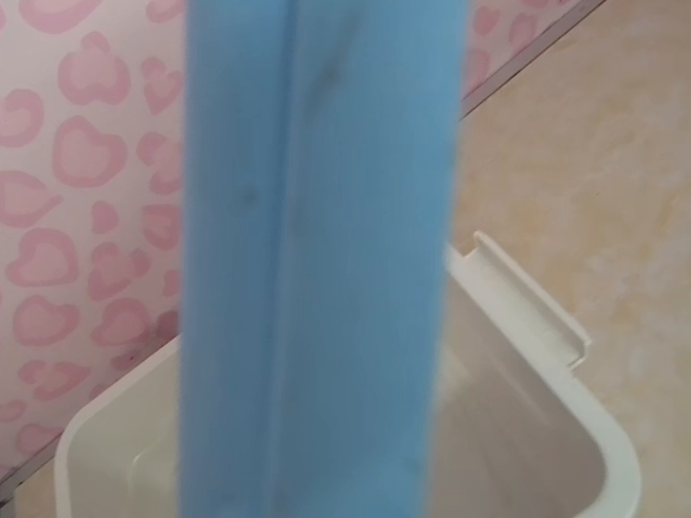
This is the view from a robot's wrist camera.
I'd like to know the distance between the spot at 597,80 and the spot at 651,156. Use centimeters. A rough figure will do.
Approximately 11 cm.
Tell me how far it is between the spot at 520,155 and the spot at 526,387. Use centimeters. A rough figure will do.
Approximately 30 cm.
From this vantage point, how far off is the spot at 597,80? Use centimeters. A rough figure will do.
Approximately 60 cm.
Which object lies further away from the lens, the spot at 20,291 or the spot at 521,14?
The spot at 521,14.
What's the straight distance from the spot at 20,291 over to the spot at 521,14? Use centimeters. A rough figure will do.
Approximately 63 cm.
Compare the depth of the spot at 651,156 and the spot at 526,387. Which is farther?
The spot at 651,156.
